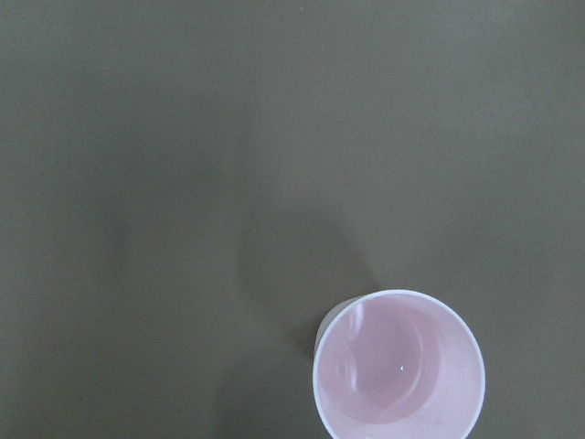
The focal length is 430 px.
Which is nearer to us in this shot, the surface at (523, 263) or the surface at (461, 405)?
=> the surface at (461, 405)
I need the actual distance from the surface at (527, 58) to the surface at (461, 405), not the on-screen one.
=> 23 cm
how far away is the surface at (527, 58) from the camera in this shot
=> 29 cm
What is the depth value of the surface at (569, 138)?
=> 29 cm
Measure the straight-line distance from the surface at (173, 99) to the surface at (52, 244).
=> 12 cm
